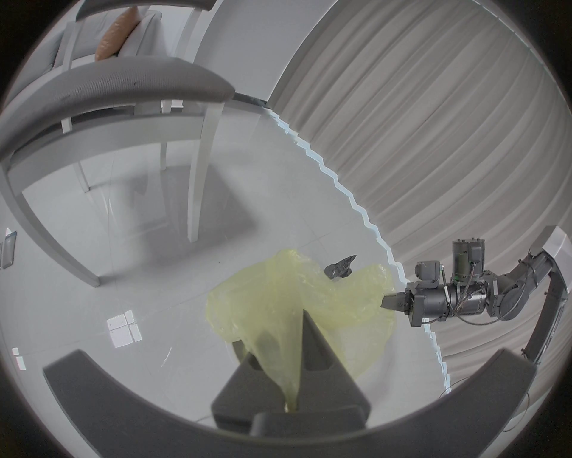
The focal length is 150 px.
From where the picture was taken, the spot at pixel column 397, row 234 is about 1058 millimetres away.
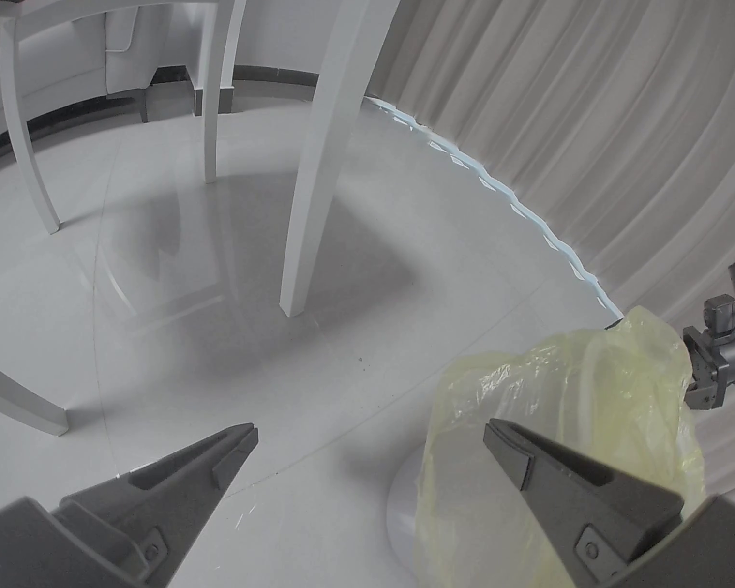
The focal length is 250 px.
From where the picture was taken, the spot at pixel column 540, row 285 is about 672 millimetres away.
